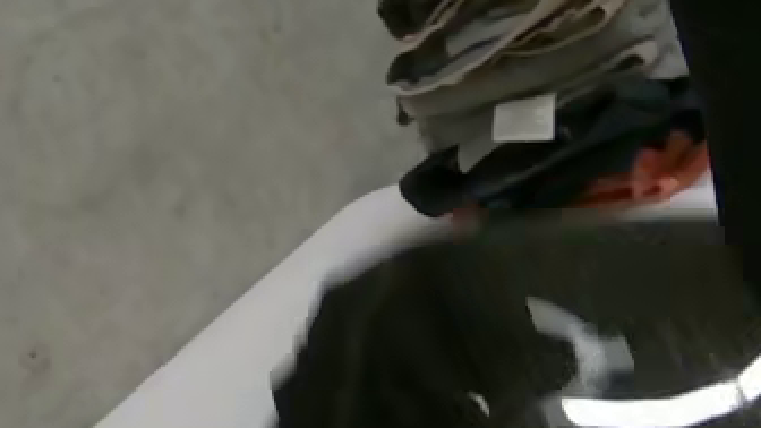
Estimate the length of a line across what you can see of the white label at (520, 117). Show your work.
Actual span ≈ 4.3 cm
Edge pixels: (494, 117), (553, 117)
Span in the image = 553 − 494 = 59 px
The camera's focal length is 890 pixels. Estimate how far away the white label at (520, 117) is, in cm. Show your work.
Distance = focal length × actual span / span in the image = 890 × 4.3 / 59 = 64.9 cm
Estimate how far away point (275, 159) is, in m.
0.942
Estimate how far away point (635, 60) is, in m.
0.586
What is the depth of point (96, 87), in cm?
79.2
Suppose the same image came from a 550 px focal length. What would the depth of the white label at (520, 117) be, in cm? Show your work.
Distance = focal length × actual span / span in the image = 550 × 4.3 / 59 = 40.1 cm
